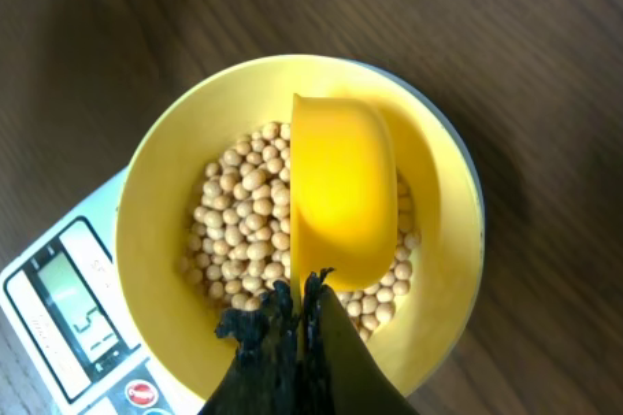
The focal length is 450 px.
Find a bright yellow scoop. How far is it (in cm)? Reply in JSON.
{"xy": [342, 174], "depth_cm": 11.4}
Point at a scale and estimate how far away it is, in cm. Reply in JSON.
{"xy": [106, 378], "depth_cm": 20.2}
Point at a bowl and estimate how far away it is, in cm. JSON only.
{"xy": [243, 99], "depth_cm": 17.0}
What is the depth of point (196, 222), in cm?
18.1
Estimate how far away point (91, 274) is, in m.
0.210
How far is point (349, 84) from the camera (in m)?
0.160
